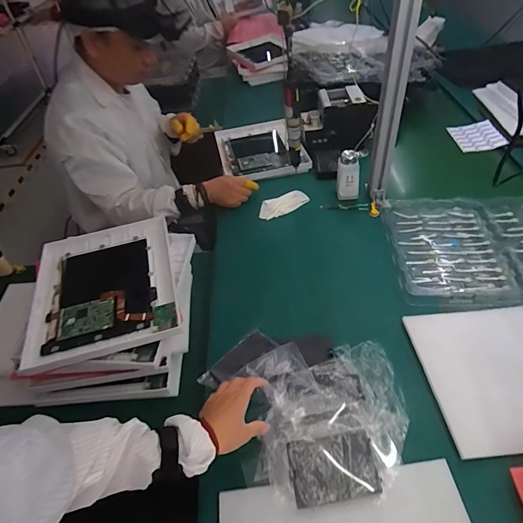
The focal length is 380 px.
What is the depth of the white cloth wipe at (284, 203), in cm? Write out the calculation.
Edge pixels: (258, 215), (309, 198)
Real size ≈ 14.2 cm
Apparent size = sqrt((309 - 258)^2 + (215 - 198)^2) = 54 px
Distance = focal length * real size / apparent size = 380 * 14.2 / 54 = 99.9 cm
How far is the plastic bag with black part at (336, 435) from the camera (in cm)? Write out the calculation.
Edge pixels: (338, 348), (338, 502)
Real size ≈ 23.5 cm
Apparent size = 502 - 348 = 154 px
Distance = focal length * real size / apparent size = 380 * 23.5 / 154 = 58.0 cm
